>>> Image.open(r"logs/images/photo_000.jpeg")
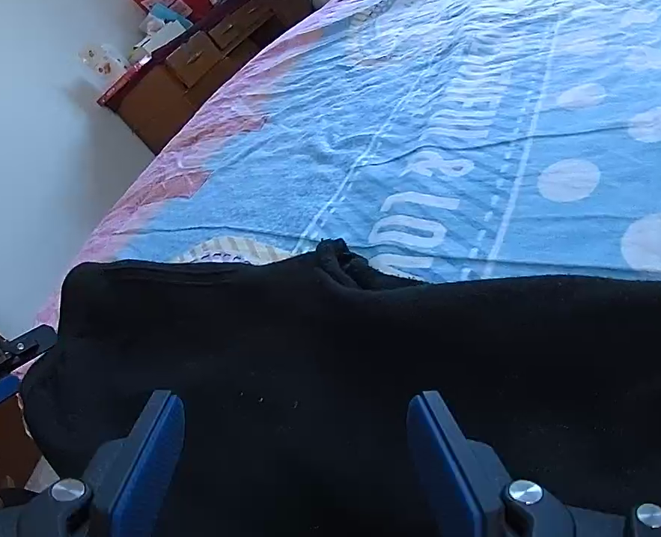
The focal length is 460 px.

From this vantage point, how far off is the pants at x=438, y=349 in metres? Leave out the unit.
0.159
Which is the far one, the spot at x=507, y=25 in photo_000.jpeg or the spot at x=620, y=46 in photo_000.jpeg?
spot at x=507, y=25 in photo_000.jpeg
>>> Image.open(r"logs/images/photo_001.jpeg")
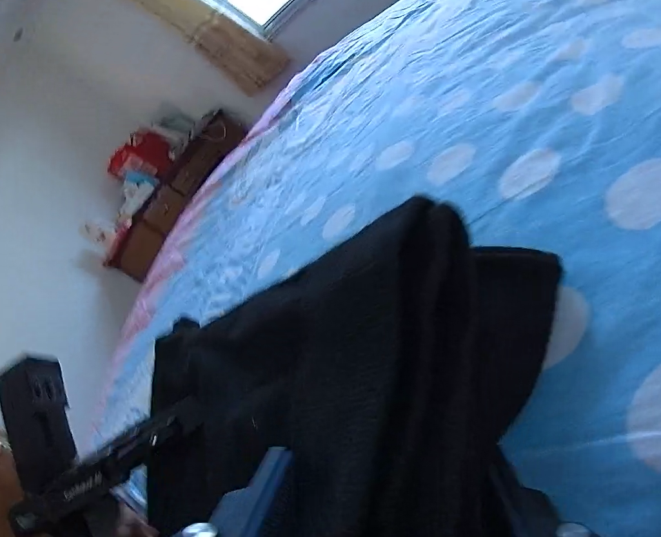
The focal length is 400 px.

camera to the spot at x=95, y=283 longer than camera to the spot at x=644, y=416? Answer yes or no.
Yes.
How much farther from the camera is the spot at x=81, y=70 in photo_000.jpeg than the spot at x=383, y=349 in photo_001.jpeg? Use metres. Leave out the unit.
1.815
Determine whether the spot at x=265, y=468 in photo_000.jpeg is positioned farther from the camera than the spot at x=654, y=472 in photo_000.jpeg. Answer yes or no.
Yes.
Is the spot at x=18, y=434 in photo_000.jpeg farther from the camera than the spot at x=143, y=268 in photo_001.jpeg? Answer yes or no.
No.
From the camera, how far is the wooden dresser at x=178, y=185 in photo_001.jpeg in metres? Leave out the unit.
2.214
